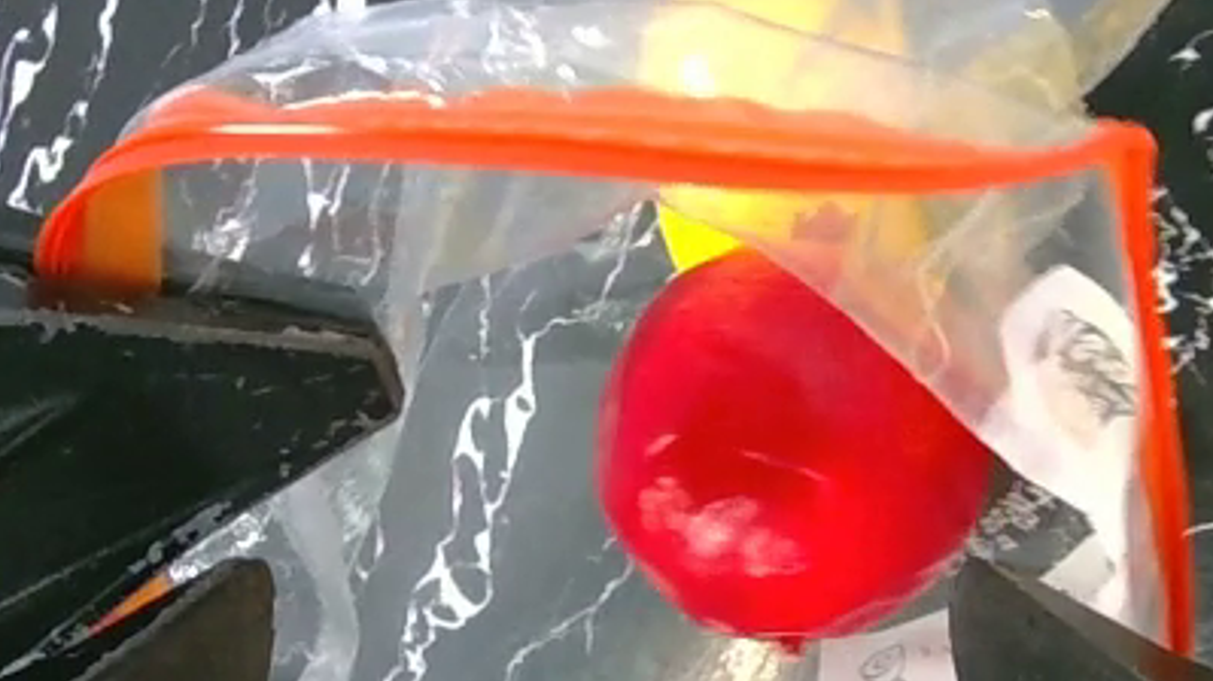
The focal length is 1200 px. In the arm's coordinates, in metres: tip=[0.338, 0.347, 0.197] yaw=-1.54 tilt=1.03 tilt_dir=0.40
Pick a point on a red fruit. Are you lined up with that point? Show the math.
Red fruit: at (788, 481)
Spot straight below the gripper: (813, 561)
Offset right in the image ≈ -0.002 m
Offset up in the image ≈ 0.014 m
Image right, in the arm's axes = (cos(yaw), sin(yaw)) = (cos(-1.54), sin(-1.54)) = (0.031, -1.000)
Image up, in the arm's axes = (-sin(yaw), cos(yaw)) = (1.000, 0.031)
Move = offset right × image right + offset up × image up = -0.002 × (0.031, -1.000) + 0.014 × (1.000, 0.031) = (0.014, 0.002) m
Target = tip + move = (0.338, 0.347) + (0.014, 0.002) = (0.352, 0.349) m
Length of the move = √(0.014² + 0.002²) = 0.014 m
Lined up (within 0.02 m)? 0.014 < 0.02, so yes
